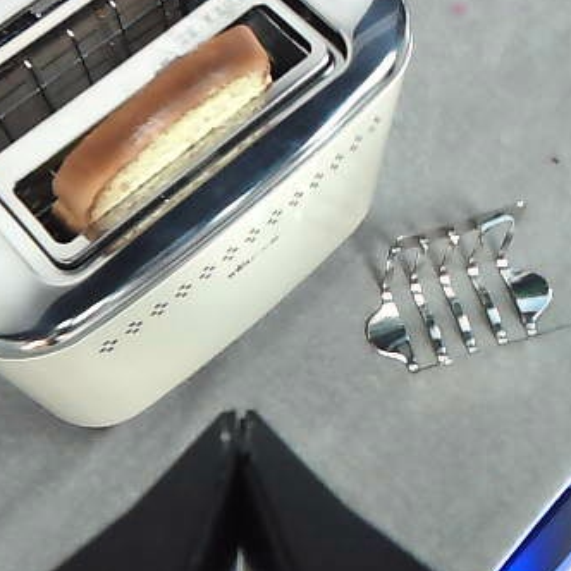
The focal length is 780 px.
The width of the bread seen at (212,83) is 3.1 cm.
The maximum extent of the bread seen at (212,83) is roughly 10.7 cm.
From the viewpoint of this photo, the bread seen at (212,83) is 31.0 cm away.
